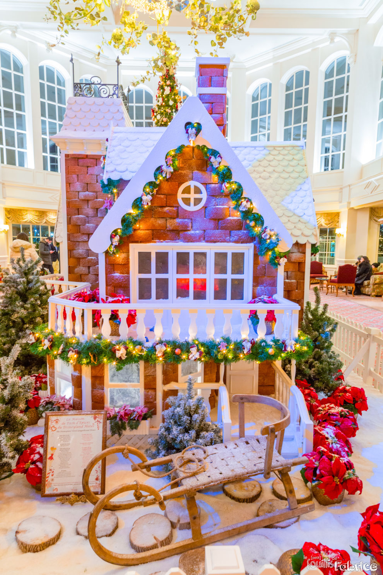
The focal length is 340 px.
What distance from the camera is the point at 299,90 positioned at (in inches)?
629

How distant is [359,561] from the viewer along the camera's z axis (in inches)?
92.8

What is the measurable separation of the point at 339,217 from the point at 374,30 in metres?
7.35

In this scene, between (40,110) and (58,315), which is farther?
(40,110)

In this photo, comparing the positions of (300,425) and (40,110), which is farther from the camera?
(40,110)

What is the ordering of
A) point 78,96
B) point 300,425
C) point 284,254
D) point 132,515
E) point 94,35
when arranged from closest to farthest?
point 132,515 < point 300,425 < point 284,254 < point 78,96 < point 94,35

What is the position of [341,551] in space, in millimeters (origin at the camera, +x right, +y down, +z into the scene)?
(872, 1530, 1965)

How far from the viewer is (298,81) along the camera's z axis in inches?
629

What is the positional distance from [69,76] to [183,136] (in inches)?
565

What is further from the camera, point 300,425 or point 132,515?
point 300,425

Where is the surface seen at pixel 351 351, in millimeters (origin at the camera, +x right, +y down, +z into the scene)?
(2780, 1102, 5887)

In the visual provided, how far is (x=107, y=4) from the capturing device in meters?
4.65

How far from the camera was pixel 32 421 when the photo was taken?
4.22 metres

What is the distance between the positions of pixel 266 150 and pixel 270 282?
2459 millimetres

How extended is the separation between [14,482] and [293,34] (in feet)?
54.4

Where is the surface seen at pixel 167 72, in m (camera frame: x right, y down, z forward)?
(-0.42, -3.74, 5.92)

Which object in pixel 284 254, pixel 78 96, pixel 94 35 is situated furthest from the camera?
pixel 94 35

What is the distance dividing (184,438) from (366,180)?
13.7m

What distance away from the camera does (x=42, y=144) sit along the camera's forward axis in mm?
14875

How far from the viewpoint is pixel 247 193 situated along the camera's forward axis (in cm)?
440

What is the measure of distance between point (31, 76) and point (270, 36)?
34.0ft

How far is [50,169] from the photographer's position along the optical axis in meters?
15.5

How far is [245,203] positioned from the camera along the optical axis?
441 centimetres
